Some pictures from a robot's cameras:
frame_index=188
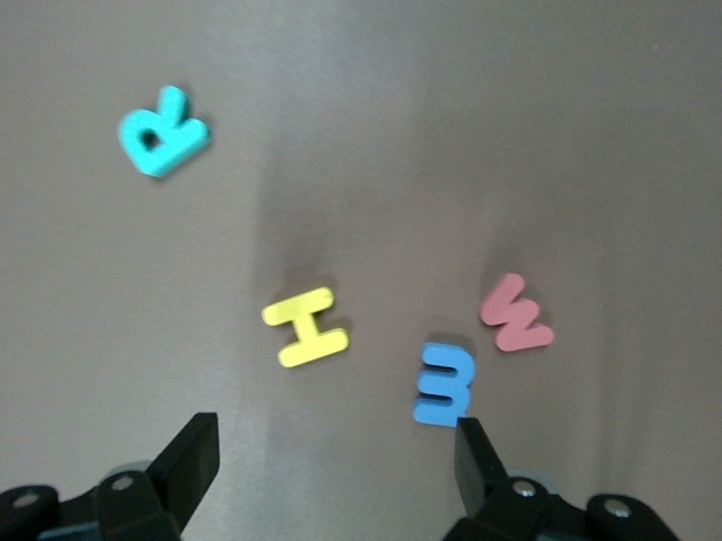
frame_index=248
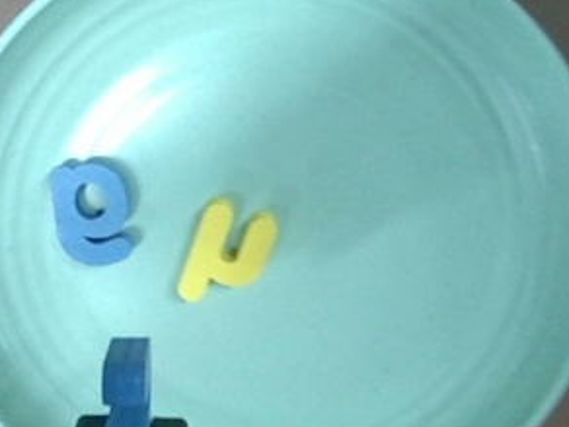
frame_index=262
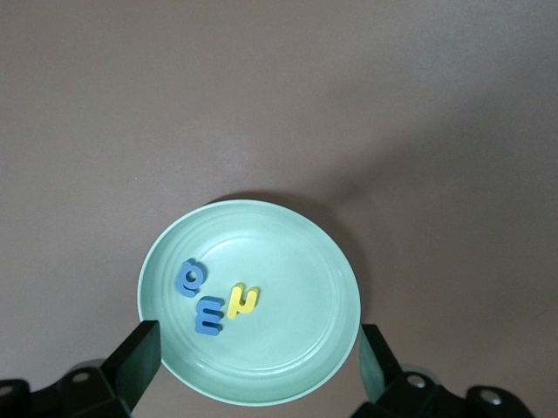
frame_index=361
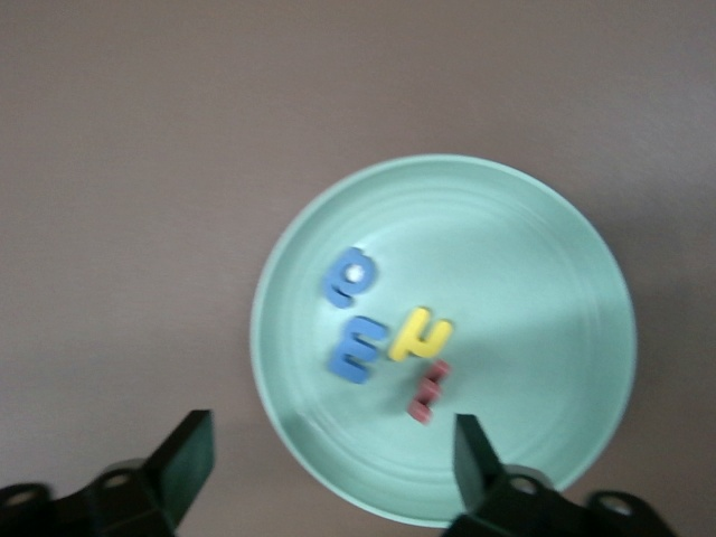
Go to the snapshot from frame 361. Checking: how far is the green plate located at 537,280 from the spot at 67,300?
29.3 centimetres
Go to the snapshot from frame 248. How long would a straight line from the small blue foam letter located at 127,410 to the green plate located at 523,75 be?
14.4 centimetres
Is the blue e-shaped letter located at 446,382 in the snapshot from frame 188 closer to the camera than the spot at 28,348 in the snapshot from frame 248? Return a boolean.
true
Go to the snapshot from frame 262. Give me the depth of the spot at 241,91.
28.6 centimetres
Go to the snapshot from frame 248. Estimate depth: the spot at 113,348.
15.6 centimetres
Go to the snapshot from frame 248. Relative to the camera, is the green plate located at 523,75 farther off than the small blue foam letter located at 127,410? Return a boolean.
true
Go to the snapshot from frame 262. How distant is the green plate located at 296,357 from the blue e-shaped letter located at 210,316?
9.2 centimetres
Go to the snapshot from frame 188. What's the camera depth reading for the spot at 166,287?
20.0 centimetres
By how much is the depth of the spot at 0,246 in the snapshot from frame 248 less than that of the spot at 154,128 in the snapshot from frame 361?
3.8 centimetres
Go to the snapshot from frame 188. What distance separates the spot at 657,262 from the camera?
19.8 centimetres
